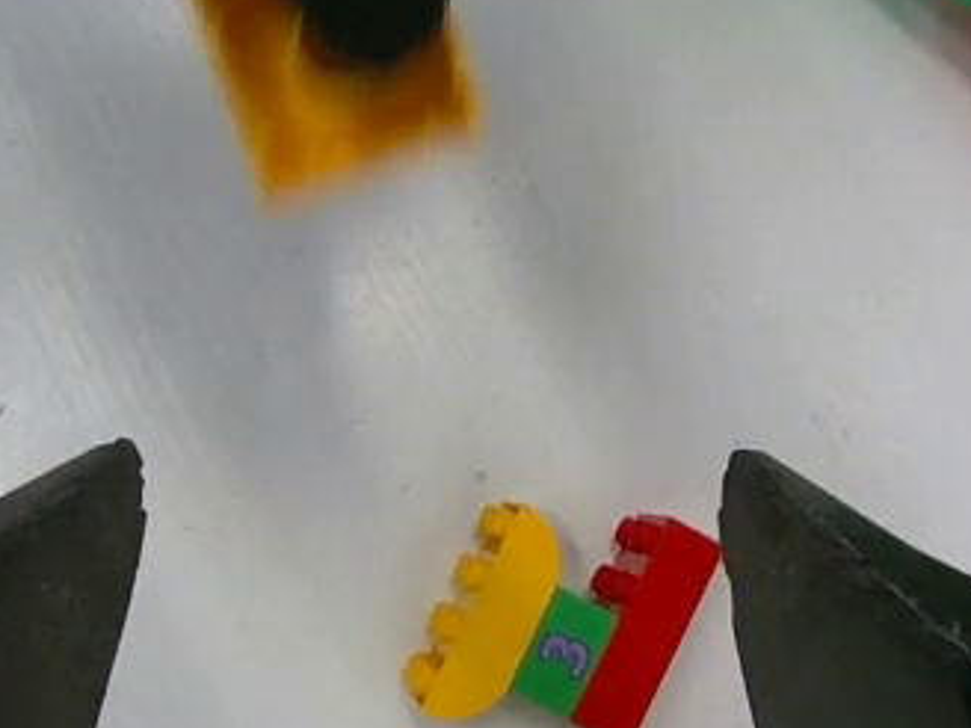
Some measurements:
> With the camera held level facing south, which way from centre lies the red lego brick @ [664, 560], east or west?
west
> Which sideways direction, right or left, would bring the gripper nearer to the red lego brick @ [664, 560] as the camera sees it?
right
